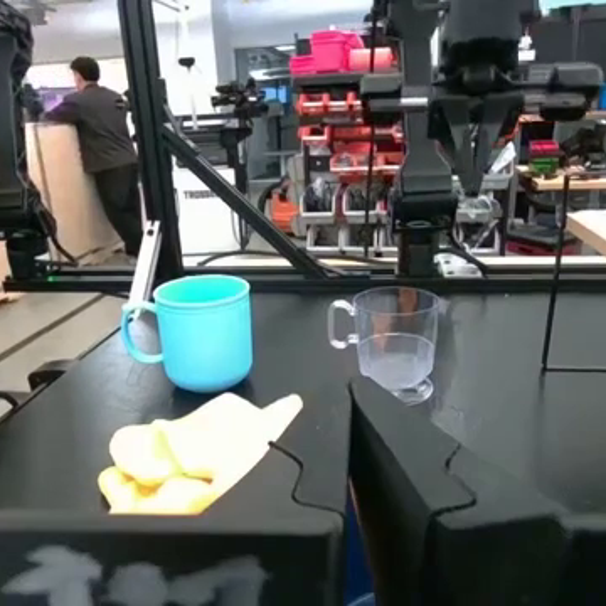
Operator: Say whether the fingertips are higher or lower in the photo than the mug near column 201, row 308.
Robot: Lower.
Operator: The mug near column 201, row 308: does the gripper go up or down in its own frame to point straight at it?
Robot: Down.
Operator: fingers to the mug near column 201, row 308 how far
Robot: Approximately 14.7 in.
